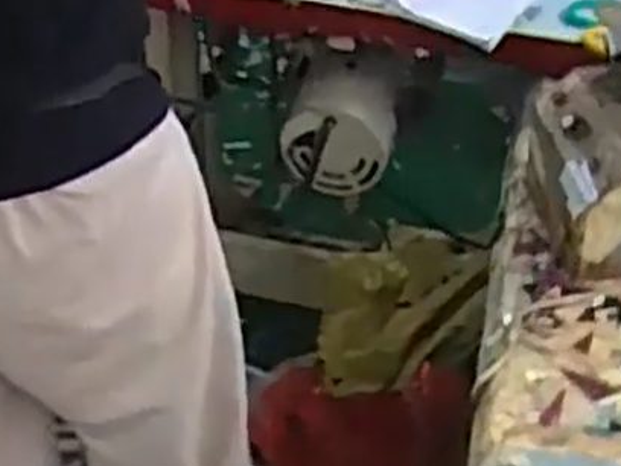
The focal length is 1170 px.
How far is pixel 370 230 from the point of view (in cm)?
198.5

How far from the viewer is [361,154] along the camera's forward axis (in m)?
1.322

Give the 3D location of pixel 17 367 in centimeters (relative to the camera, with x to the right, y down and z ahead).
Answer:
(-22.6, 10.3, 92.0)

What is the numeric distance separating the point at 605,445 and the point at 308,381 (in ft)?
3.050

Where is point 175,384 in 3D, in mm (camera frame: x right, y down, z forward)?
(-113, 126, 998)

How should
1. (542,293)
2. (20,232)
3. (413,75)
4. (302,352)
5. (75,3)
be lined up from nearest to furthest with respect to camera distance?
(75,3), (20,232), (542,293), (413,75), (302,352)

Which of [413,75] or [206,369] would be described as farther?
[413,75]

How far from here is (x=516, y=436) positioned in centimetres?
88.0

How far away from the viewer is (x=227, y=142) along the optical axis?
2301 mm

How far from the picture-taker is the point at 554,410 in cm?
90.1

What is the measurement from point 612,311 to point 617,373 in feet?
0.201

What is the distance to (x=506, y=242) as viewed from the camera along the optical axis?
3.457 ft

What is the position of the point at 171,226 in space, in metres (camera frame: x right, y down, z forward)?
(-0.104, -0.006, 0.879)

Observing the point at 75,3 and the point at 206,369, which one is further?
the point at 206,369

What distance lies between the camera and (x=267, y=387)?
1800 millimetres

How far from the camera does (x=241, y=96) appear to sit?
2.387 metres

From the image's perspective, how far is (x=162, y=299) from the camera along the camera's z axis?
92.6 cm

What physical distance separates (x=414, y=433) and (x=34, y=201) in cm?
103.7

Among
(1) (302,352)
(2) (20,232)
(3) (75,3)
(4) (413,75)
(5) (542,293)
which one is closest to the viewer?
(3) (75,3)

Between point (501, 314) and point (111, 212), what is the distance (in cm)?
35.0

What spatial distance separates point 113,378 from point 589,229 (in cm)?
40.7

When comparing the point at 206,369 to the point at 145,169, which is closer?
the point at 145,169

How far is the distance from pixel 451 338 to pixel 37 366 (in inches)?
28.59
